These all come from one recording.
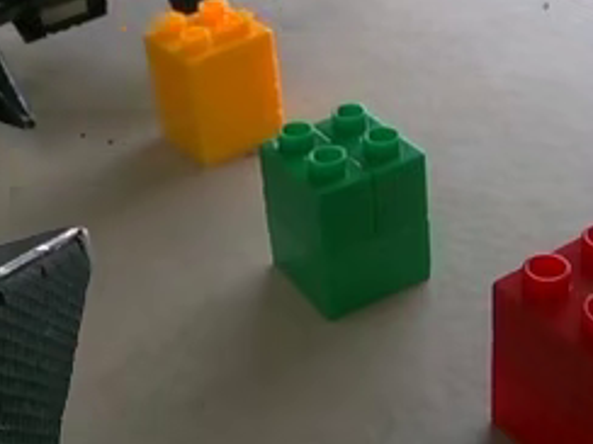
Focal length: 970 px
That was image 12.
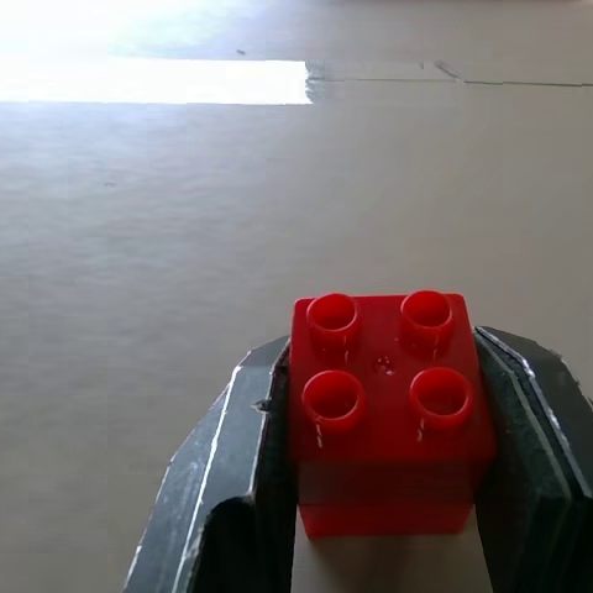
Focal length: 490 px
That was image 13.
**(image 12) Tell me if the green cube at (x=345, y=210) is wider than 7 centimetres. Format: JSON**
{"answer": false}

